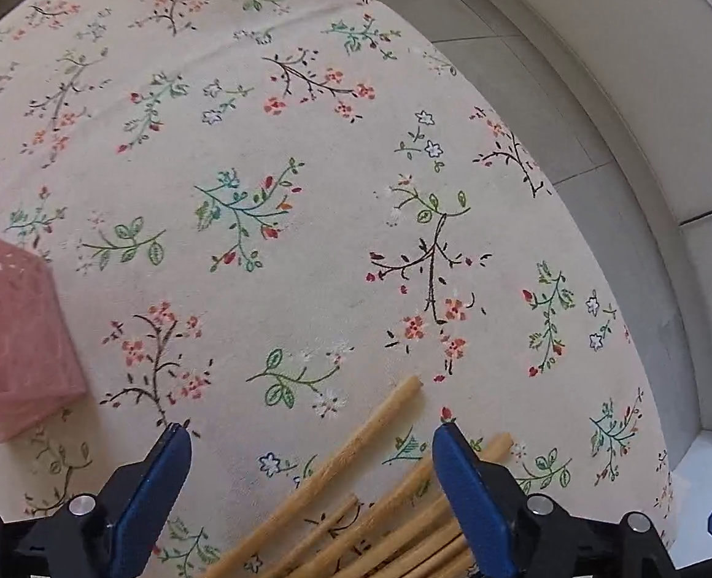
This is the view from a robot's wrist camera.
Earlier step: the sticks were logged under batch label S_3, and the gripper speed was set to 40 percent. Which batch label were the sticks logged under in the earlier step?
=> S_3
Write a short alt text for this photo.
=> A gripper reaches over a flower-patterned cloth with several thin sticks lying on it.
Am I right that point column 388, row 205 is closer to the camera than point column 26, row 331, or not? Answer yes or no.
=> No
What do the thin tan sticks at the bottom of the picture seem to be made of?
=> They seem to be made of wood.
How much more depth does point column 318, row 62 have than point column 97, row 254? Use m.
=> 0.035 m
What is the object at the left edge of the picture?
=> A pink box or container
